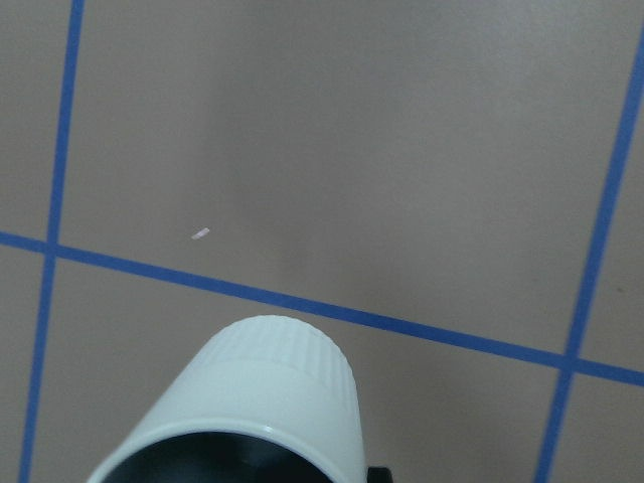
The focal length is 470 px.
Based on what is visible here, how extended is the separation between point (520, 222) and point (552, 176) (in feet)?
0.122

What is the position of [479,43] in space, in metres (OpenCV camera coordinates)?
(0.105, -0.132, 0.313)

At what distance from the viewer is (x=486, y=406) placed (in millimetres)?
331

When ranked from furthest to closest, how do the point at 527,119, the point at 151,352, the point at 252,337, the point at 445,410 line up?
the point at 151,352 > the point at 445,410 > the point at 527,119 > the point at 252,337

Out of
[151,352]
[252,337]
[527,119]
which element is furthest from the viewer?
[151,352]

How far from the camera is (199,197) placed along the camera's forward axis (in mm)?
346

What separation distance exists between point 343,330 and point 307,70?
7.40 inches

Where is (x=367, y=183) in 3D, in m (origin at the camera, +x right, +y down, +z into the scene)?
(0.032, -0.040, 0.330)

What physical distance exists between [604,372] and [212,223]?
29.5 cm

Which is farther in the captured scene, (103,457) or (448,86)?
(103,457)

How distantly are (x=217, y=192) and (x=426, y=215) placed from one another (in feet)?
0.500

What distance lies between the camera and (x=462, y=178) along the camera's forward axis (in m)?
0.321

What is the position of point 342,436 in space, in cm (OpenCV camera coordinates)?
(0.5, 5.2, 12.4)

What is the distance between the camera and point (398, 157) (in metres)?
0.325

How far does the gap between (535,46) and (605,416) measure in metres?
0.256

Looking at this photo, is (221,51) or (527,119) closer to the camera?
(527,119)

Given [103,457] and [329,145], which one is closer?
[329,145]

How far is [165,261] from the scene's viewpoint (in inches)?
13.91

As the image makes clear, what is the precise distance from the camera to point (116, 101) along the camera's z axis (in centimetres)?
34.9

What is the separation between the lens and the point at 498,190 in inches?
12.54

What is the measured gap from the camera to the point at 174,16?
33.8cm

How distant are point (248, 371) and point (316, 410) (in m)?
0.022

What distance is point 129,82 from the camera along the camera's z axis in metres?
0.346
